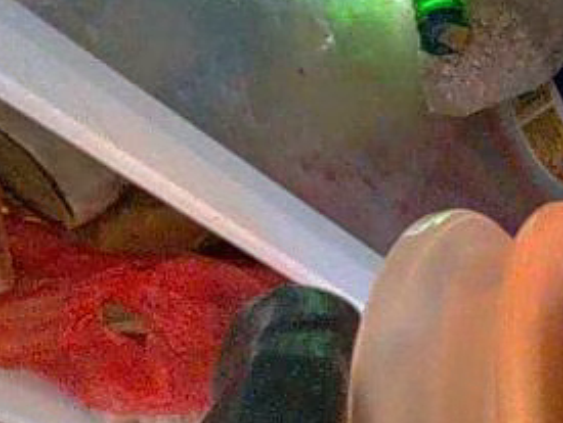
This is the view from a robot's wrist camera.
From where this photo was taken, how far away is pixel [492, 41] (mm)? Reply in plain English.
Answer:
Relative to the camera, pixel [492, 41] sits at a depth of 489 mm.
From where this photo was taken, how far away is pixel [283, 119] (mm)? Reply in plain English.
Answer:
Relative to the camera, pixel [283, 119] sits at a depth of 373 mm.
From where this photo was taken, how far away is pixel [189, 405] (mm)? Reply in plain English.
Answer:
Relative to the camera, pixel [189, 405] sits at a depth of 430 mm.
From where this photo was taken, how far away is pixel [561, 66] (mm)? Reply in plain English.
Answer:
Relative to the camera, pixel [561, 66] sits at a depth of 535 mm.
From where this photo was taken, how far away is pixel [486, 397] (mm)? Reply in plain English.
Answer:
Relative to the camera, pixel [486, 397] sits at a depth of 76 mm.
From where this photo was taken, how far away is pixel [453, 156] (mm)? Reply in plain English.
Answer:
Relative to the camera, pixel [453, 156] sits at a depth of 477 mm.
